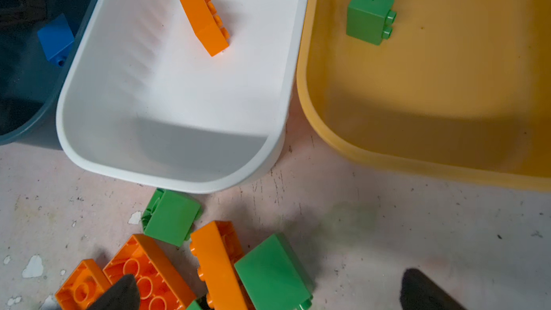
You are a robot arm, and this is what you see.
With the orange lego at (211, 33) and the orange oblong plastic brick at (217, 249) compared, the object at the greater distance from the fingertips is the orange lego.
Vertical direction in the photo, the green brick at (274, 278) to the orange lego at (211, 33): up.
